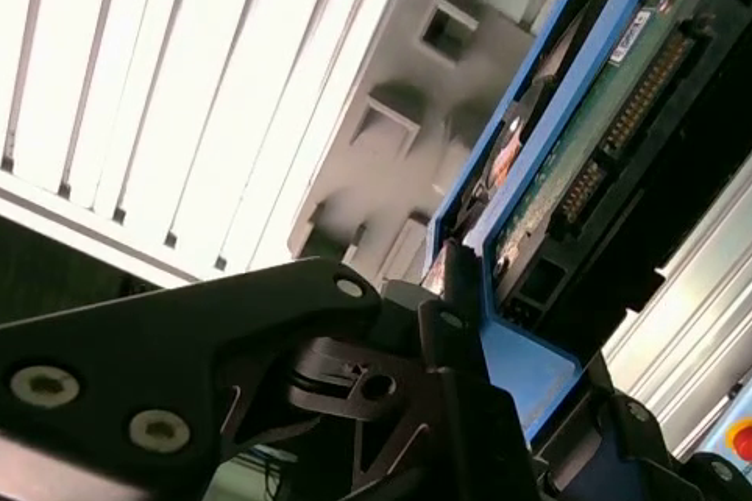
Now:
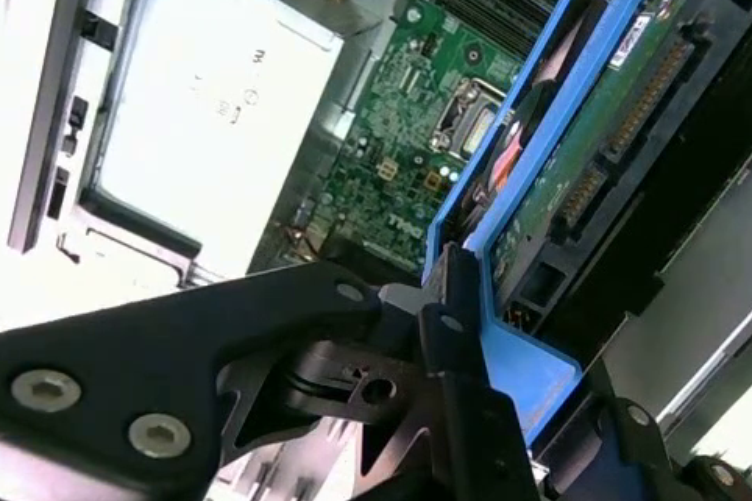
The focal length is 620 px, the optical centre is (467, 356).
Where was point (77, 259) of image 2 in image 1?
out of view
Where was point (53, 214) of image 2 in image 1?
out of view
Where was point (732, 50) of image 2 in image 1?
moved
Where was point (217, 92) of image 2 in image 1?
out of view
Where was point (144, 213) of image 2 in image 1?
out of view
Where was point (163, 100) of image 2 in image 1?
out of view
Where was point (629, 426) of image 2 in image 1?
on the gripper
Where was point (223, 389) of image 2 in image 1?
on the gripper
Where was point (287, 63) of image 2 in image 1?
out of view
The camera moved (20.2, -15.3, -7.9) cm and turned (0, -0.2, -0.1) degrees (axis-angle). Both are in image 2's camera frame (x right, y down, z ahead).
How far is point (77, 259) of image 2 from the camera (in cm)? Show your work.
In image 1: out of view, so can't triangulate
Depth ≈ 29.2 cm
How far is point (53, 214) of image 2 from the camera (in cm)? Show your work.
In image 1: out of view, so can't triangulate
Depth ≈ 28.2 cm
